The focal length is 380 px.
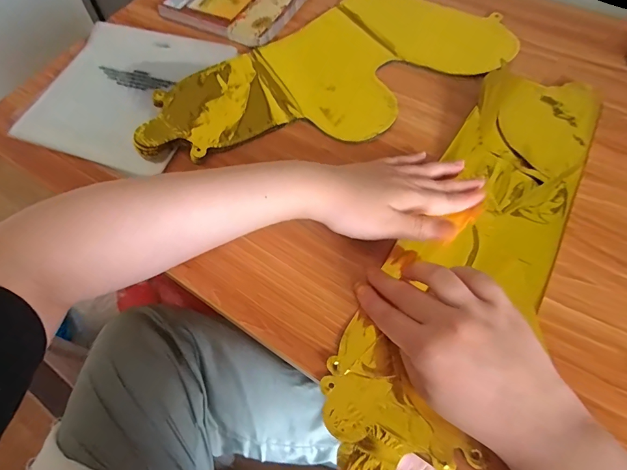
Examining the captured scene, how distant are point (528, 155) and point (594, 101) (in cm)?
10.5

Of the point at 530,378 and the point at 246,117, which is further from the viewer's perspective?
the point at 246,117

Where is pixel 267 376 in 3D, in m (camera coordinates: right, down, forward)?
(-0.059, 0.179, 0.467)

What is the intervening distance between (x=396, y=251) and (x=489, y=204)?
0.321ft

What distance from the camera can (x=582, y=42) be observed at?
474mm

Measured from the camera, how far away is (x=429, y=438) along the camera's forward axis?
268 mm

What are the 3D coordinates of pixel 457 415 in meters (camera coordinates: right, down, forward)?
(0.088, 0.112, 0.236)

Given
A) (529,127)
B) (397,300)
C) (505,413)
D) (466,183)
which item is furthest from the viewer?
(529,127)

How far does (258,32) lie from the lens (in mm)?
474

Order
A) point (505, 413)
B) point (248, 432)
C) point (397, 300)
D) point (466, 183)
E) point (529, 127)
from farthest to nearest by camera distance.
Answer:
1. point (248, 432)
2. point (529, 127)
3. point (466, 183)
4. point (397, 300)
5. point (505, 413)

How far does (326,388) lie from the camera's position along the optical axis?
0.941 ft

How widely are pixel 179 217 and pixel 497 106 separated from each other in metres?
0.34

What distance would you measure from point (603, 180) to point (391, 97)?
0.708 ft

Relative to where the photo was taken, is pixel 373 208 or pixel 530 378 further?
pixel 373 208

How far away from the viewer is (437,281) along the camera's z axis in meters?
0.28

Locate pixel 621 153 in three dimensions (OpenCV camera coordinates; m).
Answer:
(0.295, -0.078, 0.390)

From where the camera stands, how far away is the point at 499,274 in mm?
329

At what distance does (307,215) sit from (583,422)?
22.2 cm

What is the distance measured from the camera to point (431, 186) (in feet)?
1.14

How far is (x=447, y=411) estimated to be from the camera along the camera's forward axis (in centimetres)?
23.9

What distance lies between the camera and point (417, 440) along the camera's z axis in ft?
0.88

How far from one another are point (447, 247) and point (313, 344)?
0.15 meters
